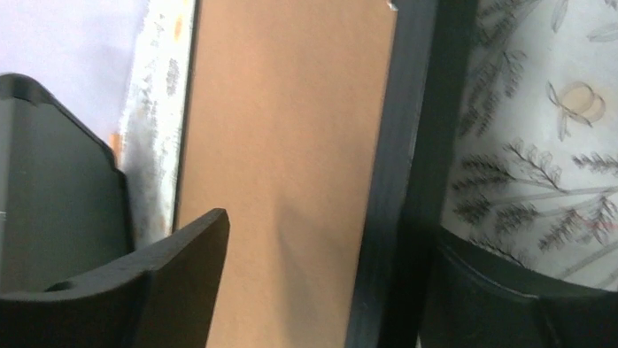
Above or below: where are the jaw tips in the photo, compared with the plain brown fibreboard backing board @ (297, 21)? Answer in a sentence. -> In the photo, the jaw tips are below the plain brown fibreboard backing board @ (297, 21).
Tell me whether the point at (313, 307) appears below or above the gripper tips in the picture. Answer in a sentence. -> In the picture, the point at (313, 307) is below the gripper tips.
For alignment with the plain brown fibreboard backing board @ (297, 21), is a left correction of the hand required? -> Yes.
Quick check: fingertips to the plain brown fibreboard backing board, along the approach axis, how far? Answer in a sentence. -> The remaining forward travel before the fingers are even with the plain brown fibreboard backing board is 128 millimeters.
